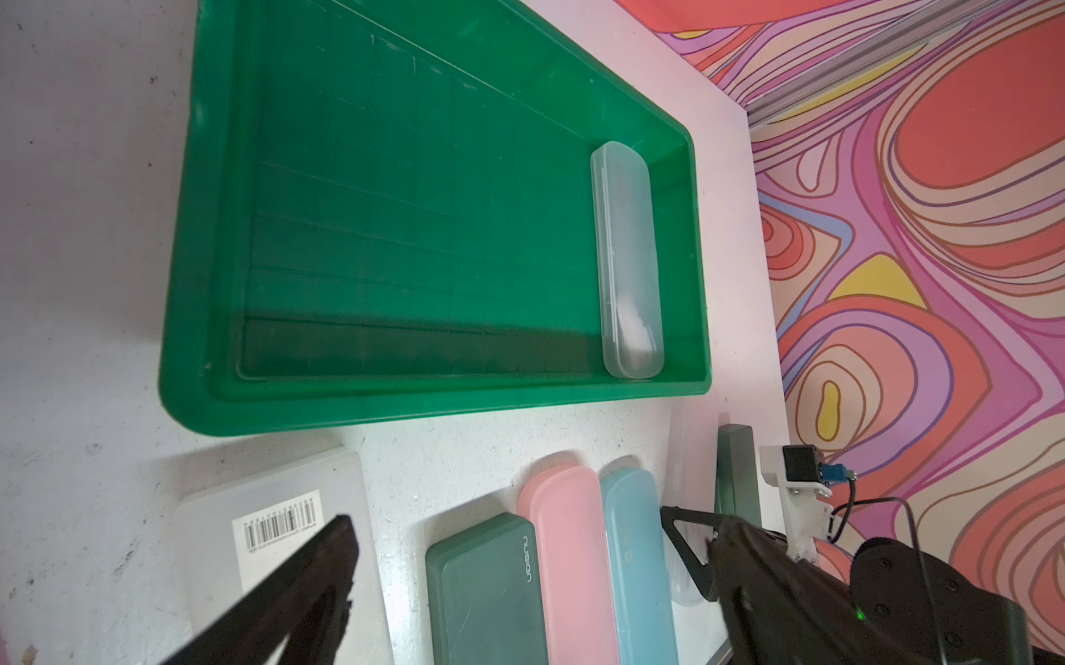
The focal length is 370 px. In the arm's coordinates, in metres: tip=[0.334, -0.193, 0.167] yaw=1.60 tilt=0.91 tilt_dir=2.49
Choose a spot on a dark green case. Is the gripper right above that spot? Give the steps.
Dark green case: at (482, 566)
Going straight down, the gripper lands at: (364, 465)
Error right in the image ≈ 0.066 m
Error up in the image ≈ -0.059 m
Image right, in the arm's axes = (cos(yaw), sin(yaw)) = (cos(1.60), sin(1.60)) = (-0.029, 1.000)
Image up, in the arm's axes = (-sin(yaw), cos(yaw)) = (-1.000, -0.029)
Move = error right × image right + error up × image up = 0.066 × (-0.029, 1.000) + (-0.059) × (-1.000, -0.029) = (0.057, 0.068) m
Goal = tip + move = (0.334, -0.193) + (0.057, 0.068) = (0.391, -0.125) m
Distance to move = √(0.057² + 0.068²) = 0.089 m
Lined up (within 0.02 m)? 0.089 ≥ 0.02, so no
